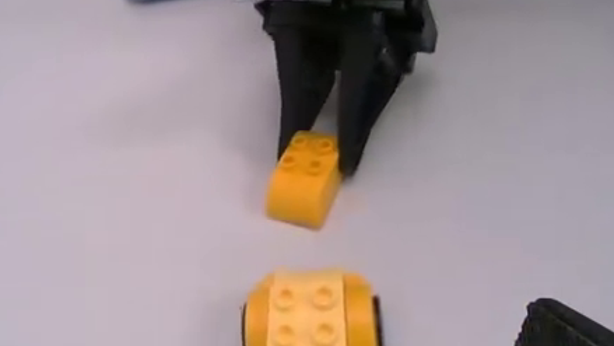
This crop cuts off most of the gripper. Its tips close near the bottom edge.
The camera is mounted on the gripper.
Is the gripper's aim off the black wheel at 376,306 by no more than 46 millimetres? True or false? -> False
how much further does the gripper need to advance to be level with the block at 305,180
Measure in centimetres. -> About 18.6 centimetres
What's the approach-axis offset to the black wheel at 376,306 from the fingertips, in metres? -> About 0.111 metres
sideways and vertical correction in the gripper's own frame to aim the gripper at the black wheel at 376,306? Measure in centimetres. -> Right by 5.3 centimetres, down by 9.9 centimetres
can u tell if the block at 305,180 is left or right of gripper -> Right
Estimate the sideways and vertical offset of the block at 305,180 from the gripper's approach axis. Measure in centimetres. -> Right by 2.7 centimetres, down by 7.9 centimetres
